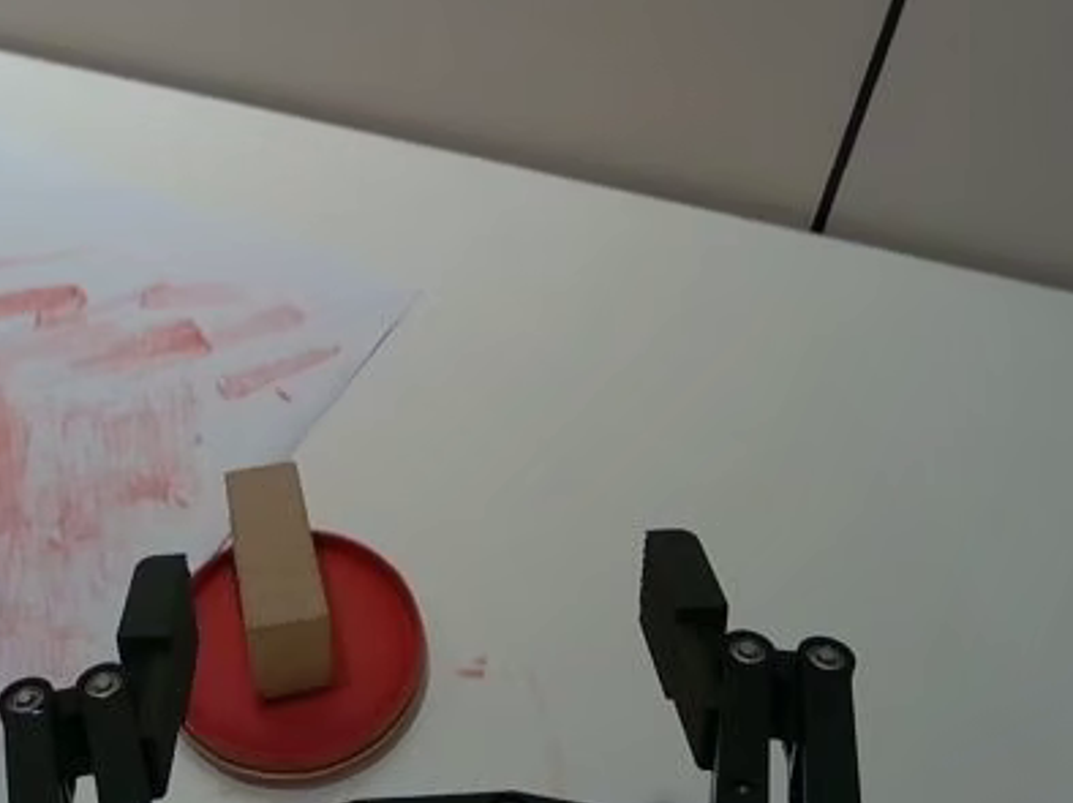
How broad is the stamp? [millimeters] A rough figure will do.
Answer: 18 mm
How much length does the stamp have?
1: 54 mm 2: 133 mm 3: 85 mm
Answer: 1
